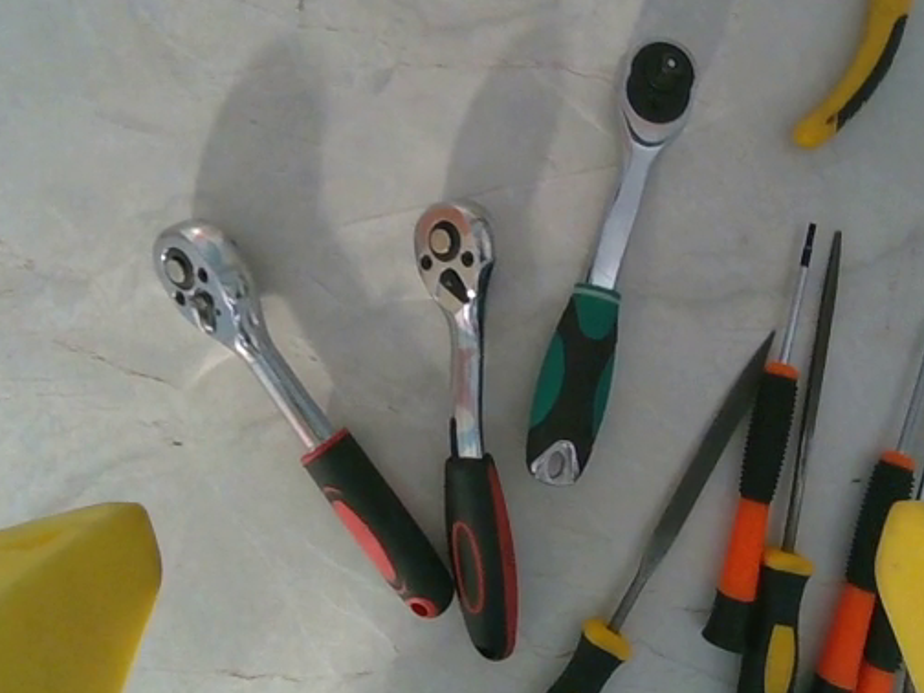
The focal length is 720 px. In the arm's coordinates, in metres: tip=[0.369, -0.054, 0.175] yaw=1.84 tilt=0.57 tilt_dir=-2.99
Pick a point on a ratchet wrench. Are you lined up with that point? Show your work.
Ratchet wrench: pixel (202, 268)
Spot straight below the gripper: (481, 429)
Gap right in the picture ≈ -0.088 m
Gap up in the picture ≈ 0.051 m
Picture right, in the arm's axes = (cos(yaw), sin(yaw)) = (cos(1.84), sin(1.84)) = (-0.266, 0.964)
Picture up, in the arm's axes = (-sin(yaw), cos(yaw)) = (-0.964, -0.266)
Move = gap right * picture right + gap up * picture up = -0.088 * (-0.266, 0.964) + 0.051 * (-0.964, -0.266) = (-0.026, -0.098) m
New position = tip + move = (0.369, -0.054) + (-0.026, -0.098) = (0.343, -0.152) m
Distance to move = sqrt((-0.026)^2 + (-0.098)^2) = 0.101 m
Lined up (within 0.02 m)? 0.101 >= 0.02, so no
